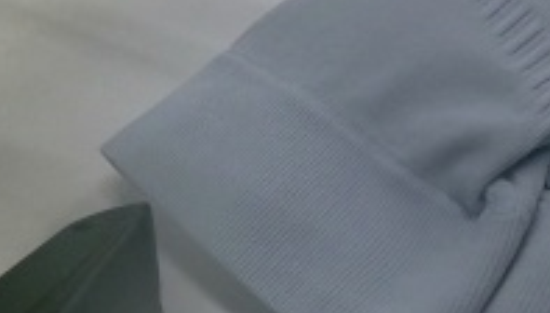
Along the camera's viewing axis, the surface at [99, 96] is 0.261 m out.
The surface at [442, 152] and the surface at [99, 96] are 0.153 m apart.
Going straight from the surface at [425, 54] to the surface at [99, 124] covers 0.135 m.
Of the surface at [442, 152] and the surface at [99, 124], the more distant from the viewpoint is the surface at [99, 124].
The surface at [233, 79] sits 0.204 m from the camera.
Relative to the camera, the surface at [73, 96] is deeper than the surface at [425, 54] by 0.091 m.
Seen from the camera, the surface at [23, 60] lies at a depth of 0.288 m.
